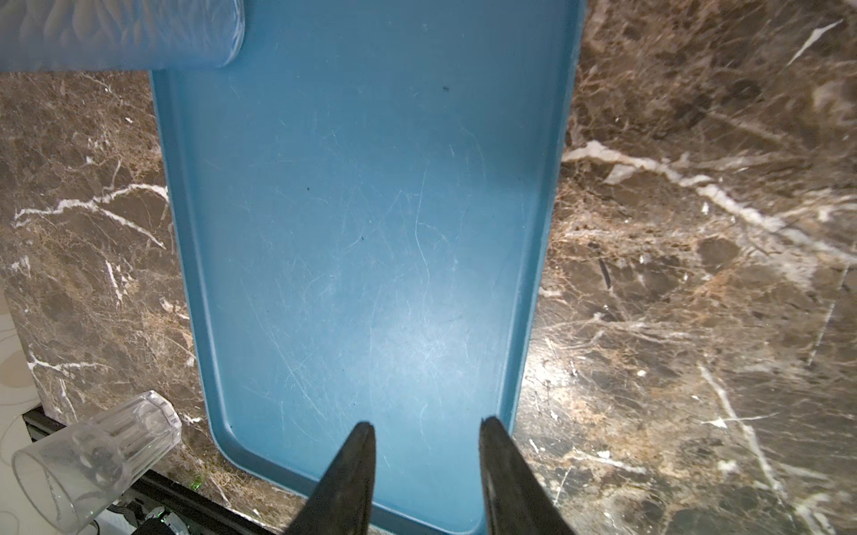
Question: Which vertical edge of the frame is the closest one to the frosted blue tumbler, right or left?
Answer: left

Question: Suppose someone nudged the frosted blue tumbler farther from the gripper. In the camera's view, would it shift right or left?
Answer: left

